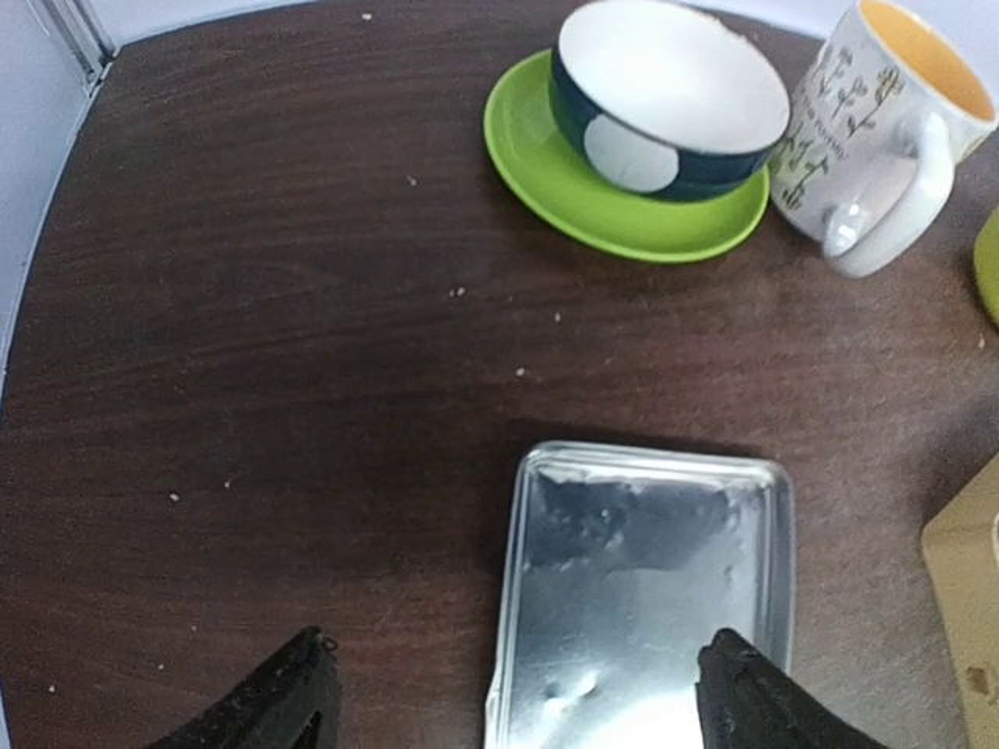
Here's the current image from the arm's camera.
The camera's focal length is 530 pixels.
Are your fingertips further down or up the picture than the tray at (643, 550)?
Down
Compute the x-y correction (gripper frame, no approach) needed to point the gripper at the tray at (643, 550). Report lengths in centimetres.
Right 5.0 cm / down 5.3 cm
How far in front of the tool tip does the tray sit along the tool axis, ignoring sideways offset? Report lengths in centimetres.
9.2 cm
